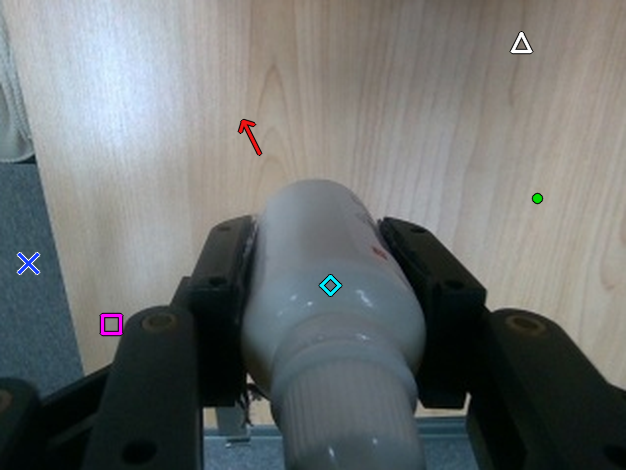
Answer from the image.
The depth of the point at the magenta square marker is 0.263 metres.
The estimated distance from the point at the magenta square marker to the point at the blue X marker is 0.766 metres.
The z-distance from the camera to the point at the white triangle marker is 0.227 metres.
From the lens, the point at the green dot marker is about 0.266 metres away.
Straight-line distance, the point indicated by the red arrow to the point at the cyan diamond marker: 0.172 metres.
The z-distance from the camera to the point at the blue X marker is 0.861 metres.
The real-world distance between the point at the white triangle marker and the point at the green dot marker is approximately 0.089 metres.
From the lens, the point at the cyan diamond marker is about 0.070 metres away.
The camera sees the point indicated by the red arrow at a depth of 0.223 metres.
